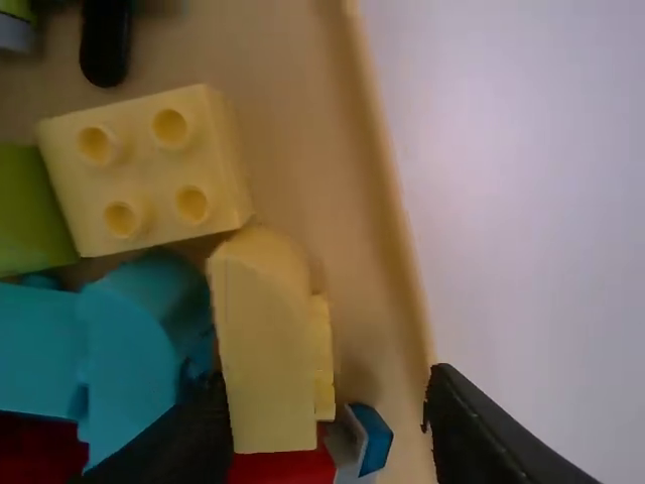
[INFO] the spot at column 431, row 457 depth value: 13 cm.
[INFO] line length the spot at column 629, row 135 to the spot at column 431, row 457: 11 cm.
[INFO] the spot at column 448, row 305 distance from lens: 12 cm.
